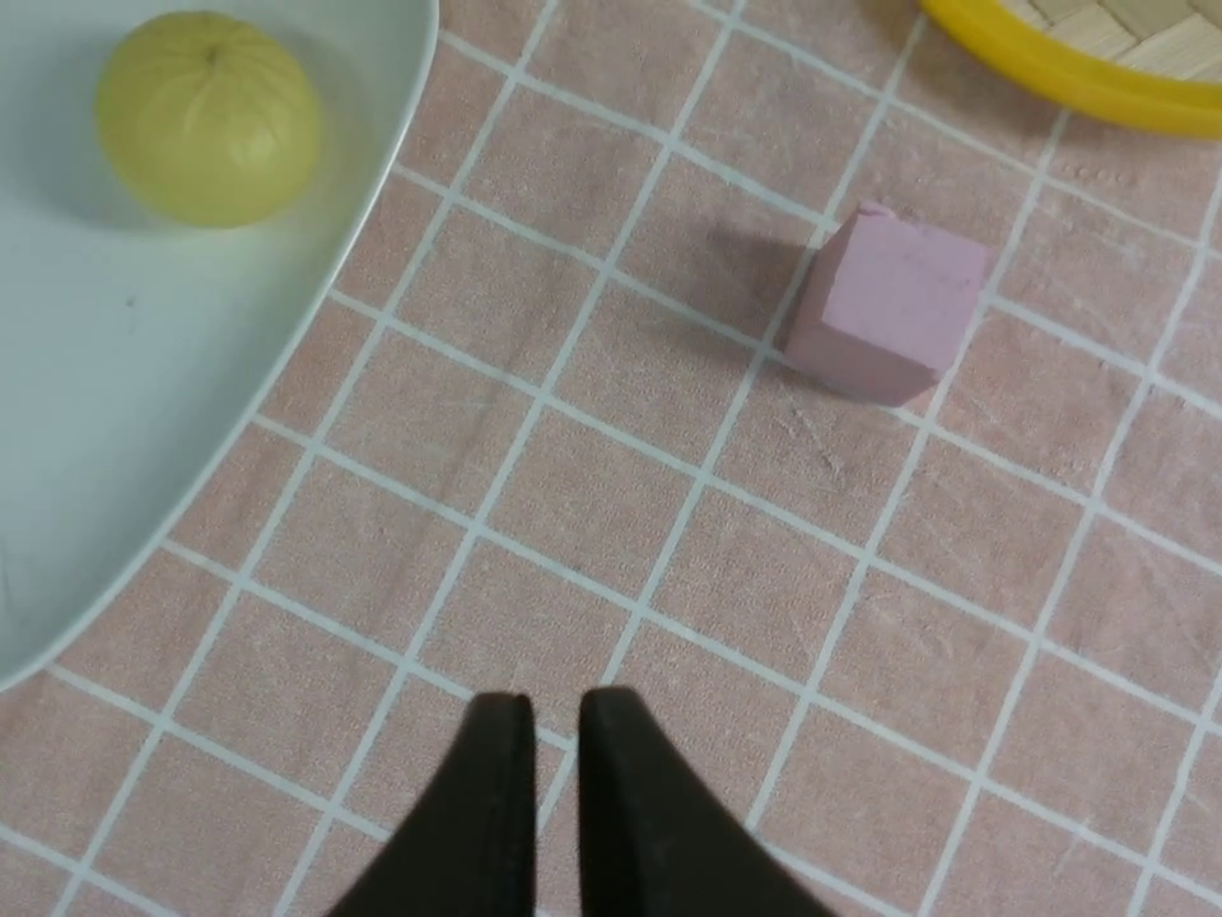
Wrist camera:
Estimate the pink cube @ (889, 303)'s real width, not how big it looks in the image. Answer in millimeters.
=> 41
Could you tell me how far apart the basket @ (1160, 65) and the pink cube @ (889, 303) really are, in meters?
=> 0.116
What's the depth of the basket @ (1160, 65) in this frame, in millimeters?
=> 321
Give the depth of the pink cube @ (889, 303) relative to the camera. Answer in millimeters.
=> 288
